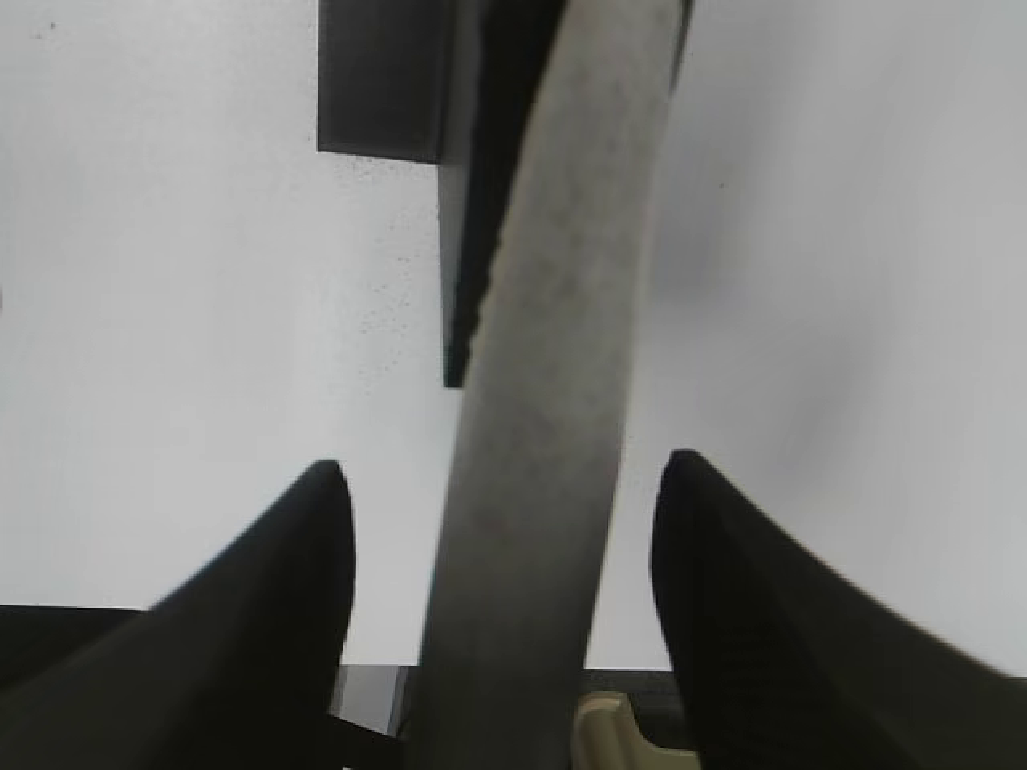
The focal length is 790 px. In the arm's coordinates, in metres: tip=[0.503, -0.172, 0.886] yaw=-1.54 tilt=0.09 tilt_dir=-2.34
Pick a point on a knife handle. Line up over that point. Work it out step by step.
Knife handle: pixel (554, 321)
Going straight down, the gripper lands at: (509, 520)
Error right in the image ≈ 0.001 m
Error up in the image ≈ 0.047 m
Image right, in the arm's axes = (cos(yaw), sin(yaw)) = (cos(-1.54), sin(-1.54)) = (0.031, -1.000)
Image up, in the arm's axes = (-sin(yaw), cos(yaw)) = (1.000, 0.031)
Move = error right × image right + error up × image up = 0.001 × (0.031, -1.000) + 0.047 × (1.000, 0.031) = (0.047, 0.000) m
New position = tip + move = (0.503, -0.172) + (0.047, 0.000) = (0.550, -0.172) m
Distance to move = √(0.047² + 0.000²) = 0.047 m
Already lined up (within 0.02 m)? 0.047 ≥ 0.02, so no
